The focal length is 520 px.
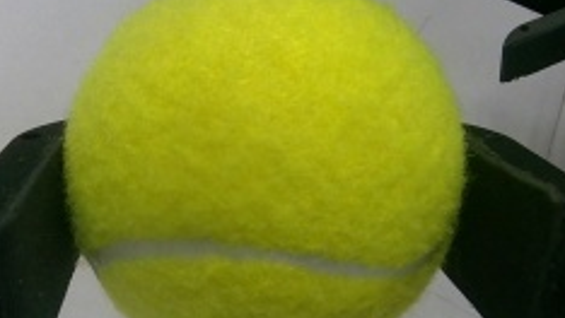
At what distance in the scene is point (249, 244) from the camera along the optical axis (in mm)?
75

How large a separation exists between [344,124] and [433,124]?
0.017 m

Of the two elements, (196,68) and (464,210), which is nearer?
(196,68)

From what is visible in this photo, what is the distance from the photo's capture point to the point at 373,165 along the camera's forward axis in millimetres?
77

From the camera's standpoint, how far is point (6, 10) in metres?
0.266

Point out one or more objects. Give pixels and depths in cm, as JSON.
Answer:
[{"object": "ball", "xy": [266, 167], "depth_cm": 7.4}]

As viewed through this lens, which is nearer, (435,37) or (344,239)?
(344,239)

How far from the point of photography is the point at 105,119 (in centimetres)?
8.0

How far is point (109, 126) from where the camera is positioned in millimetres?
79

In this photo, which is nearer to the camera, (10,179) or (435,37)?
(10,179)

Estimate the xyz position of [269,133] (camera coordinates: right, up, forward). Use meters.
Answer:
(-0.002, 0.003, 0.074)

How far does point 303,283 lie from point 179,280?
1.8cm

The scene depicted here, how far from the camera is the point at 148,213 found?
7.7 centimetres

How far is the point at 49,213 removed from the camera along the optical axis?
0.084 metres

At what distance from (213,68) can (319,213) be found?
0.026 m

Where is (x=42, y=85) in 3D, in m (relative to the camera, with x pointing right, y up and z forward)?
(-0.115, 0.035, 0.241)

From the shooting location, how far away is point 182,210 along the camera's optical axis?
7.5 centimetres
